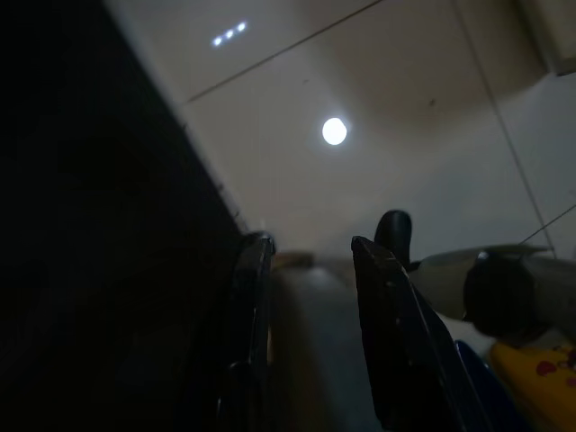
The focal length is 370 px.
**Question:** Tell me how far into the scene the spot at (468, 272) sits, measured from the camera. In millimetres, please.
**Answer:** In this image, the depth of the spot at (468, 272) is roughly 402 millimetres.

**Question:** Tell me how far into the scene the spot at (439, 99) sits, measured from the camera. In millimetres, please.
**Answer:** In this image, the depth of the spot at (439, 99) is roughly 681 millimetres.

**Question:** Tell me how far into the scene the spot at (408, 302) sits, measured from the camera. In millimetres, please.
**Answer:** In this image, the depth of the spot at (408, 302) is roughly 77 millimetres.

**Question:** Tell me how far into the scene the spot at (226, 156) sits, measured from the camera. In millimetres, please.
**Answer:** In this image, the depth of the spot at (226, 156) is roughly 612 millimetres.

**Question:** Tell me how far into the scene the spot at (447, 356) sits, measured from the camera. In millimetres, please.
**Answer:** In this image, the depth of the spot at (447, 356) is roughly 68 millimetres.

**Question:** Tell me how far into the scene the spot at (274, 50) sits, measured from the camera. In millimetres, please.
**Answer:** In this image, the depth of the spot at (274, 50) is roughly 603 millimetres.

